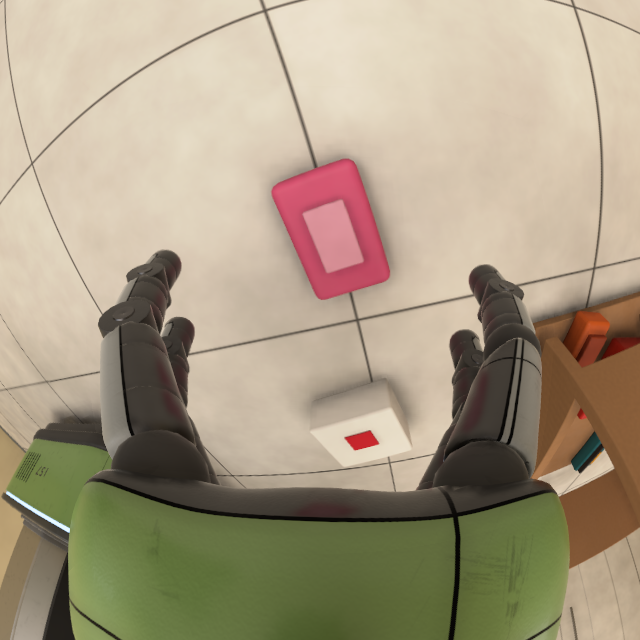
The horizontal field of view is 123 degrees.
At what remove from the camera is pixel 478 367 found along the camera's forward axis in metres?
0.116

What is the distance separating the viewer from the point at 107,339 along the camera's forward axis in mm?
64

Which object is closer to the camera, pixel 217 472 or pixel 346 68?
pixel 346 68

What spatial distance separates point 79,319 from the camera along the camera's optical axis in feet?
1.023

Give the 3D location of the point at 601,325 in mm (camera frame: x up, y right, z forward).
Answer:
(-6, 325, 235)

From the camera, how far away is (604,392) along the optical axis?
0.178 metres

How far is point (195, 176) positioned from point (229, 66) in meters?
0.100

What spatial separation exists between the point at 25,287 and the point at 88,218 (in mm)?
204

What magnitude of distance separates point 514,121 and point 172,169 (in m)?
0.302

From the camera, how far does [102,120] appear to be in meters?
0.182

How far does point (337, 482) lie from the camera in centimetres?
50.2

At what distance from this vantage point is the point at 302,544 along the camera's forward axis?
2.5 centimetres

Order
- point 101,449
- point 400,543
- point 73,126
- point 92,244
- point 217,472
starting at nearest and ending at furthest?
point 400,543 < point 73,126 < point 92,244 < point 101,449 < point 217,472

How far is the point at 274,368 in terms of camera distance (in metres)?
0.339

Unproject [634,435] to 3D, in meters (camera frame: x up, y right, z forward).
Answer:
(-0.096, 0.261, 0.133)

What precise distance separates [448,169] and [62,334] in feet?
1.735

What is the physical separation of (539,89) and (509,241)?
0.155m

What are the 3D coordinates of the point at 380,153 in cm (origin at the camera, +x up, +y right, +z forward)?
(13.2, 4.8, 20.8)

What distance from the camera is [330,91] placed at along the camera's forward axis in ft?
0.595

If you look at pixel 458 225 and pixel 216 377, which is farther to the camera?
pixel 216 377

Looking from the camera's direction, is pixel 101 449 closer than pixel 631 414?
No

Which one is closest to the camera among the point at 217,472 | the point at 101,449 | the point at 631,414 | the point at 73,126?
the point at 631,414

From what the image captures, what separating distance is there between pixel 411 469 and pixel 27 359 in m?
0.761
